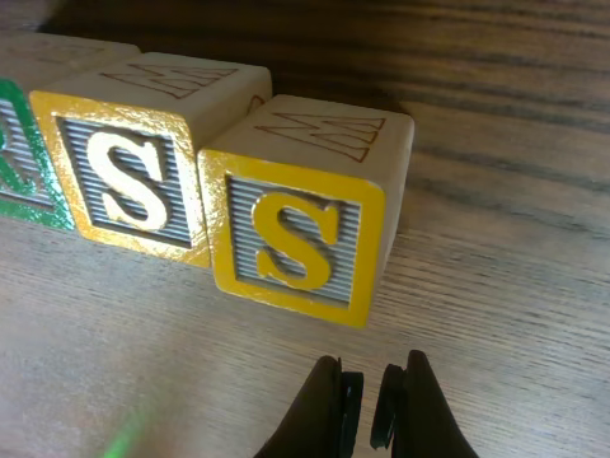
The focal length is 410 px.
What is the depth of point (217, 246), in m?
0.074
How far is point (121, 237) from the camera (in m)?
0.081
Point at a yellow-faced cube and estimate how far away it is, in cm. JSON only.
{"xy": [304, 169], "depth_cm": 6.1}
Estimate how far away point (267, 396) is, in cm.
15.6
